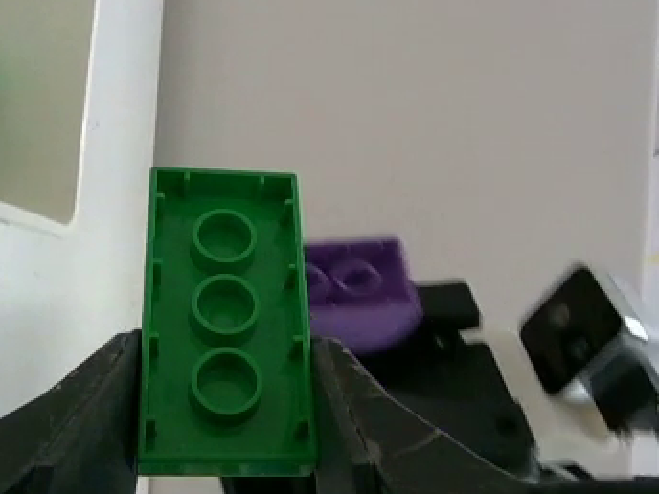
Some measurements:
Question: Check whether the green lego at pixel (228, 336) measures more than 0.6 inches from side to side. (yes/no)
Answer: Yes.

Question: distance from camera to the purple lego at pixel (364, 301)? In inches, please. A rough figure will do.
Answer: It's about 10 inches away.

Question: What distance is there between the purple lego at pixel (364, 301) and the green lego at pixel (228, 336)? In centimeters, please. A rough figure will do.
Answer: ~13 centimeters

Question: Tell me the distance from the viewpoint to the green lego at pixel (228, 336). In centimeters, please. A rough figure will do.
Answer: I'd estimate 14 centimeters.

